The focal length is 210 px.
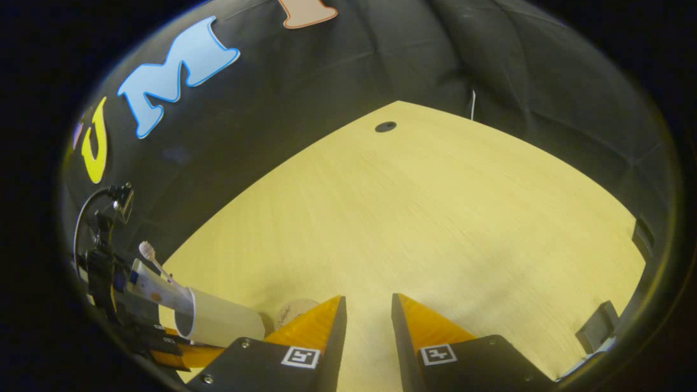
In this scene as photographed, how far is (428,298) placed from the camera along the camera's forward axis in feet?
0.563

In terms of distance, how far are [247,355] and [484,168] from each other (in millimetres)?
345

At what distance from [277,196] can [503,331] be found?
473mm

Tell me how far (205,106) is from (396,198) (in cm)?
50.4

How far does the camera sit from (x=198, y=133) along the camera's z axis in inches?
16.41

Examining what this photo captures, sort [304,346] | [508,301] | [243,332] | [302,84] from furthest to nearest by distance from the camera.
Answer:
1. [302,84]
2. [243,332]
3. [508,301]
4. [304,346]

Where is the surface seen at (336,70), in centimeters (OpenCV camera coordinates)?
(-3.7, -38.7, 47.3)

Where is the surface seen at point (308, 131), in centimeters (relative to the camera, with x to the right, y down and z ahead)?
(-11.3, -21.1, 56.7)

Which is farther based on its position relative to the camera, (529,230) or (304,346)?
(529,230)

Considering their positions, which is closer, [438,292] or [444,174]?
[438,292]

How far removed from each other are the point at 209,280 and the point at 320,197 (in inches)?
12.71

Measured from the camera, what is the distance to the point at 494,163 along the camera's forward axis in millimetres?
262

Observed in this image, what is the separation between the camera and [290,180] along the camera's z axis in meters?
0.482

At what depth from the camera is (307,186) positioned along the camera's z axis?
1.423ft

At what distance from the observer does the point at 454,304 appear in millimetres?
155

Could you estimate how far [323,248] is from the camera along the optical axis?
28.6 centimetres

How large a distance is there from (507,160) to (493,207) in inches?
4.40

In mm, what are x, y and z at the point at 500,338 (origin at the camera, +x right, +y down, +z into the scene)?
(70, 71, 54)

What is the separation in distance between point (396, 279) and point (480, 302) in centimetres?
9.5

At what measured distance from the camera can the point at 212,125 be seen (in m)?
0.428

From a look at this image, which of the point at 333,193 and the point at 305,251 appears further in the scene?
the point at 333,193

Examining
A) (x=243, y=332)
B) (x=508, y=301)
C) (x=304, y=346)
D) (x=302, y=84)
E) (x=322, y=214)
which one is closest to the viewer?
(x=304, y=346)

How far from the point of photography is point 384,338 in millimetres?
155
